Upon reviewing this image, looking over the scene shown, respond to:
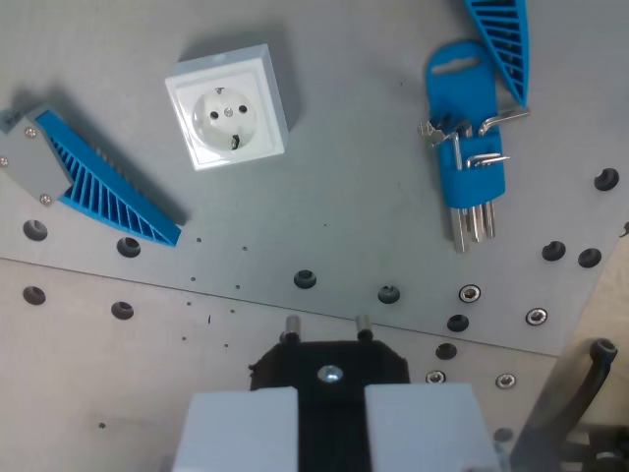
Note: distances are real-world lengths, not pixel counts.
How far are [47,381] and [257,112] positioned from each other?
0.33 meters

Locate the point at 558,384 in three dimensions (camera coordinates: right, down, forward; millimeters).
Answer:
(695, 416, 1730)

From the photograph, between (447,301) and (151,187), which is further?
(447,301)

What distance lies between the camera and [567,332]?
51.4 cm

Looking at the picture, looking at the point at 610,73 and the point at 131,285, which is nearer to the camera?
the point at 610,73

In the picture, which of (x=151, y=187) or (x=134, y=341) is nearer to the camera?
(x=151, y=187)

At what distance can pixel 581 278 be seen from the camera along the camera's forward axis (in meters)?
0.49

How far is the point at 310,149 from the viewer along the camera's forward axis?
43.1cm

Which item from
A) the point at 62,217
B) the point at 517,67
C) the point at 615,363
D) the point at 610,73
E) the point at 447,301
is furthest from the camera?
the point at 615,363

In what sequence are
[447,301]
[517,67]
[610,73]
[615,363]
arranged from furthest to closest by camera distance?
1. [615,363]
2. [447,301]
3. [610,73]
4. [517,67]

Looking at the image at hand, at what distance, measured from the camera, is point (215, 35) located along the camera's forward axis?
393 millimetres

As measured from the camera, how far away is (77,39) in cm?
39.3

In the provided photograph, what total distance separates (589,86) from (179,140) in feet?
0.95

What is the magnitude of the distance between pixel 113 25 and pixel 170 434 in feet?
1.18

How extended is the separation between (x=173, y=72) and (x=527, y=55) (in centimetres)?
22.3

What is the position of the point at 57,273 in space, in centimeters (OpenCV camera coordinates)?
(-20.7, 2.6, 47.6)

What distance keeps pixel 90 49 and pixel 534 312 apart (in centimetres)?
39.5

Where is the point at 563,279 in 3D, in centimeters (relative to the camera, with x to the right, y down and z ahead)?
(20.1, 3.2, 49.0)

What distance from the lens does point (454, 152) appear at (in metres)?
0.41

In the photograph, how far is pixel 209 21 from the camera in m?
0.39

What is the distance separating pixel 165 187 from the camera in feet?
1.45

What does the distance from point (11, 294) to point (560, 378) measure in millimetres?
1593

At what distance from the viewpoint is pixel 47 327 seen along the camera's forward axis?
50.1cm
